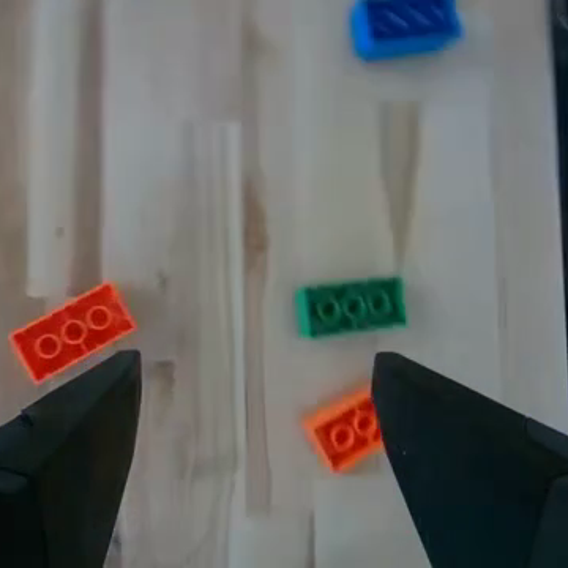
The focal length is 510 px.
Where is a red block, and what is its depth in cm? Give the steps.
Pixel: (73, 330)
Edge pixels: (20, 362), (125, 303)
Size in pixels = √((125 − 20)² + (362 − 303)²) = 120 px
Physical size ≈ 6.7 cm
Distance from the camera = focal length × physical size ÷ size in pixels = 510 × 6.7 ÷ 120 = 28.5 cm
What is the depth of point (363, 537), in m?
0.340
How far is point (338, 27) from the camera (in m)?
0.351
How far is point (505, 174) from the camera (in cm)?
36.4
